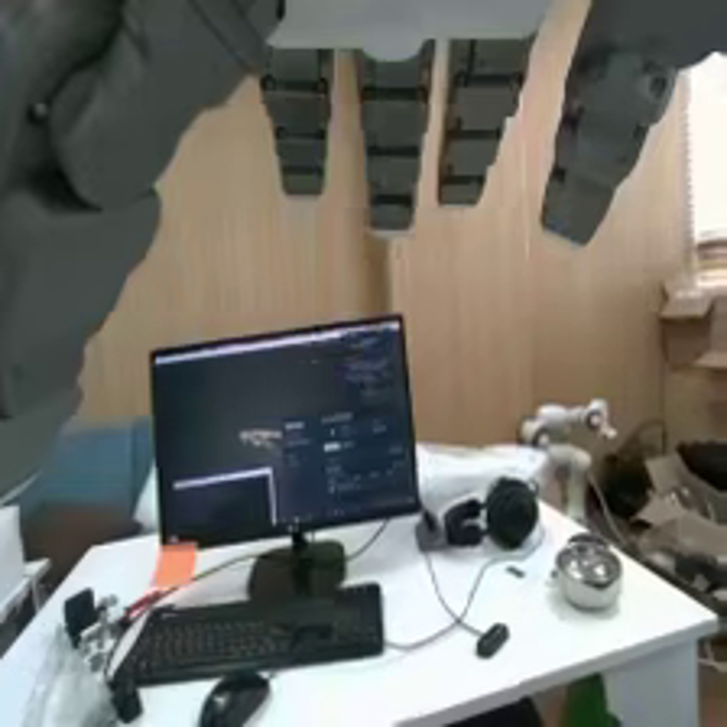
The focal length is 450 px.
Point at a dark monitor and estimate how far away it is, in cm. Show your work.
Position in the image: (296, 433)
Edges: (158, 451), (408, 417)
Size in pixels = sqrt((408 - 158)^2 + (451 - 417)^2) = 252 px
Physical size ≈ 52.9 cm
Distance = focal length * physical size / size in pixels = 450 * 52.9 / 252 = 94.5 cm
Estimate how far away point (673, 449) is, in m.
2.95
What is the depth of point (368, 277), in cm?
268.9
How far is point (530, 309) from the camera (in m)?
2.81
